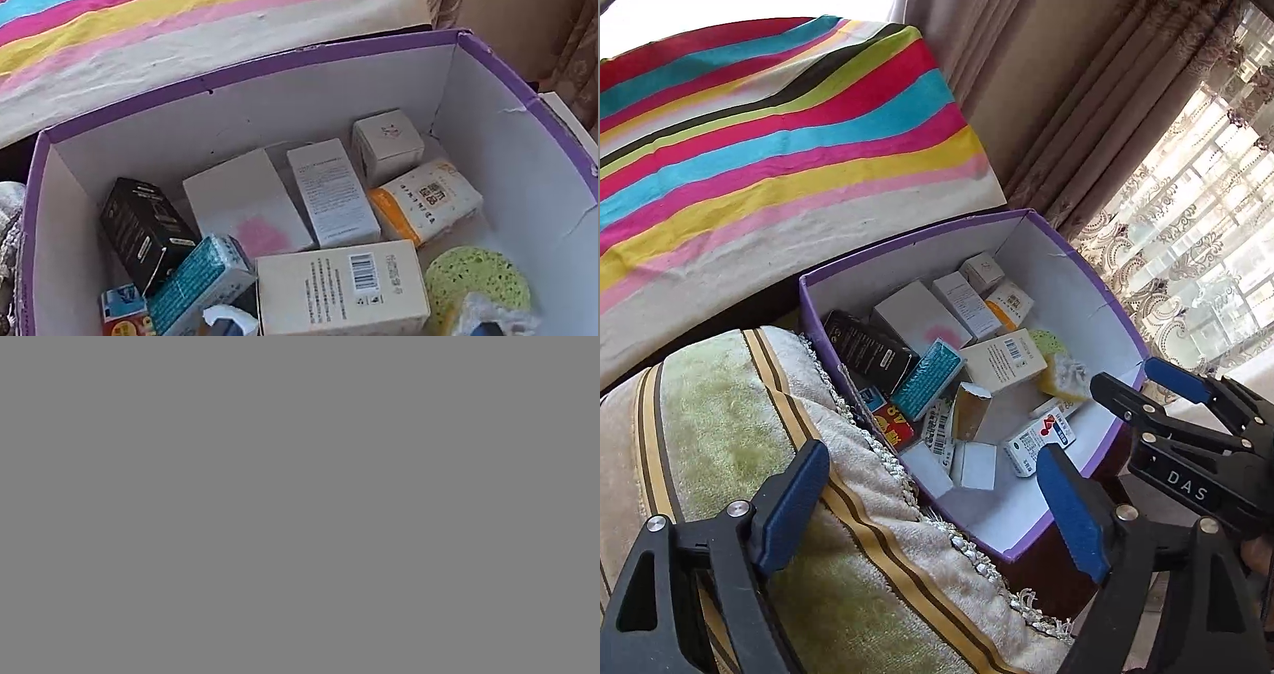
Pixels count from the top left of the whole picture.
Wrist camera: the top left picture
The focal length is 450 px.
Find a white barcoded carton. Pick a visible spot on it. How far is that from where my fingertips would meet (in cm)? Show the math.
Where the fingertips would meet: pixel (361, 333), depth ≈ 12.9 cm
White barcoded carton: pixel (341, 299), depth ≈ 25.0 cm
Ahead = object depth − fingertip depth = 25.0 − 12.9 = 12.1 cm
Right of the fingertips ≈ -1.1 cm
Down from the fingertips ≈ 1.4 cm
Distance = √(ahead² + right² + down²) = √(12.1² + (-1.1)² + 1.4²) = 12.2 cm
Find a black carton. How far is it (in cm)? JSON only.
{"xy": [144, 230], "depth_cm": 25.3}
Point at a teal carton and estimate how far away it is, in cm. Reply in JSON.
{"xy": [201, 287], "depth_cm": 23.5}
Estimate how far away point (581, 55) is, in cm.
84.7
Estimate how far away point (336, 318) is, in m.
0.24
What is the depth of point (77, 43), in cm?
27.4
